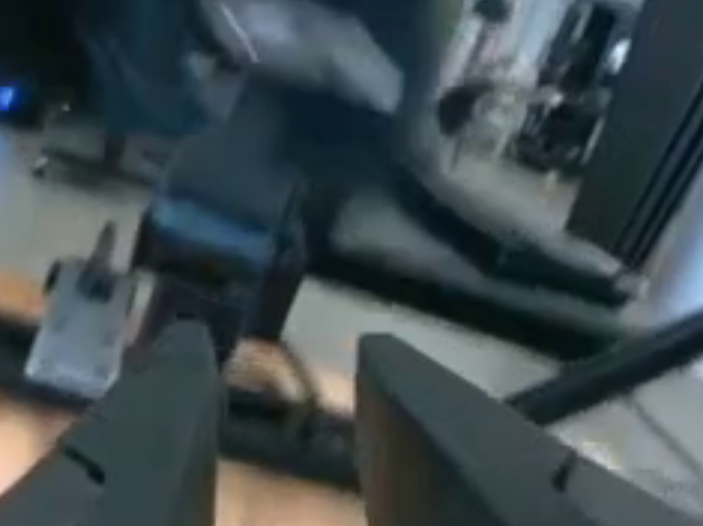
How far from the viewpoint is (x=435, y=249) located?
907 mm

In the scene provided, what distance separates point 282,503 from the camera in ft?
1.701

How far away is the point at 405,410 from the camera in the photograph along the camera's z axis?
0.087 metres

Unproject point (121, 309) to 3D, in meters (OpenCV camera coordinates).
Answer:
(-0.145, 0.029, 0.595)

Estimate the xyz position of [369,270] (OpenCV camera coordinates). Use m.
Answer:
(0.012, 0.006, 0.859)

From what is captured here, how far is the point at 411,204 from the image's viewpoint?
0.974 metres

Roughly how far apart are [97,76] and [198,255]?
0.920 feet

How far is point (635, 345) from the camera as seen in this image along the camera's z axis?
563mm

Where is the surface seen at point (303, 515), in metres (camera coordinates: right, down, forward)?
(-0.027, 0.131, 0.514)

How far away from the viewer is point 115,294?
2.005 feet

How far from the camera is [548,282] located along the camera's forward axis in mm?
912

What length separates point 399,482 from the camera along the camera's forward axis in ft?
0.294

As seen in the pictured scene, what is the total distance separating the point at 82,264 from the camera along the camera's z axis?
63.8 cm

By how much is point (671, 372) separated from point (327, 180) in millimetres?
376

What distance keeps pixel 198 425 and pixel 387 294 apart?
2.589ft
